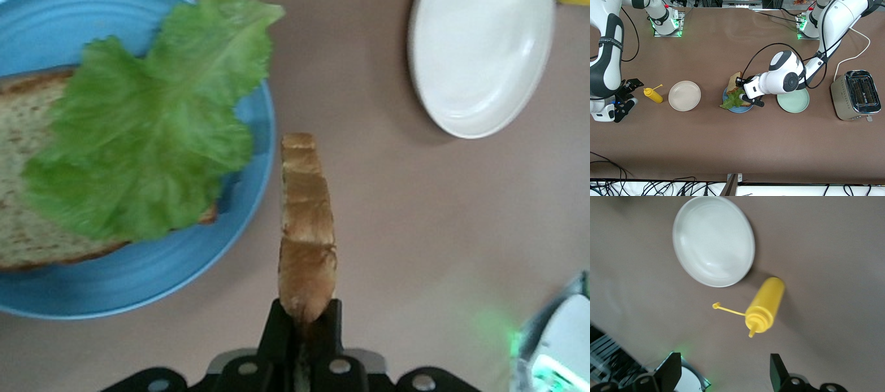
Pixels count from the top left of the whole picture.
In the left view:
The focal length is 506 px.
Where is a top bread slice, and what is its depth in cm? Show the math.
Location: (307, 230)
Edges: (282, 233), (334, 233)
Span in the image = 334 − 282 = 52 px
Physical span ≈ 1.6 cm
Depth = focal length × physical span ÷ span in the image = 506 × 1.6 ÷ 52 = 15.6 cm
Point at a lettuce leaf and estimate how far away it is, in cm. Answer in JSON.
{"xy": [150, 125], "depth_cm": 28.5}
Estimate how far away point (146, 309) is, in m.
0.347
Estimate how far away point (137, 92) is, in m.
0.275
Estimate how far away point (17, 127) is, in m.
0.254
